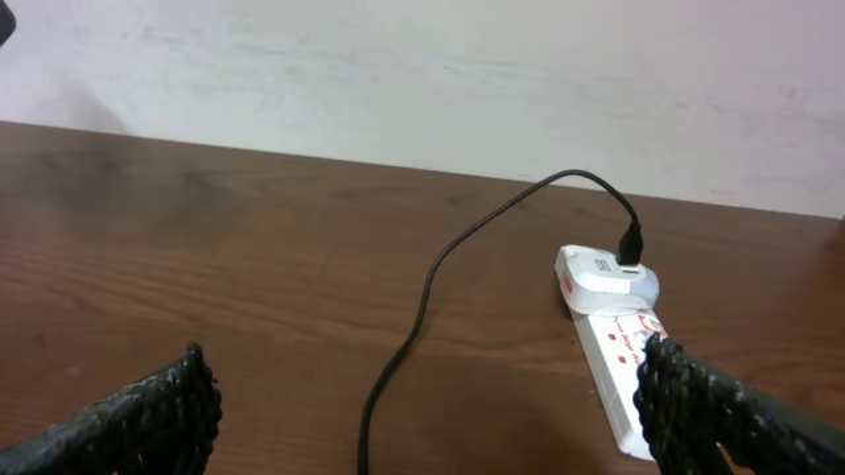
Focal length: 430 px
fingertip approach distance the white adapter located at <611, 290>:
8.2 in
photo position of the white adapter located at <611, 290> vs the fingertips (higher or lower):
Higher
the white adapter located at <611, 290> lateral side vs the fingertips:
Right
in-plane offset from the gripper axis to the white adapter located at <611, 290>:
5.8 in to the right, then 4.0 in down
